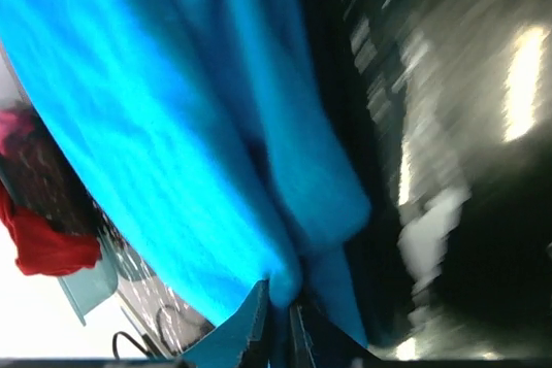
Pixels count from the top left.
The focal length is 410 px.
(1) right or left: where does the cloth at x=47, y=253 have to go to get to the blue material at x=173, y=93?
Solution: right
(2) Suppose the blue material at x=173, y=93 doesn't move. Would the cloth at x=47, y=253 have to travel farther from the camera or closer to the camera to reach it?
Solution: closer
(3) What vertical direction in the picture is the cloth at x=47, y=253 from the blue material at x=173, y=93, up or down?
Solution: down
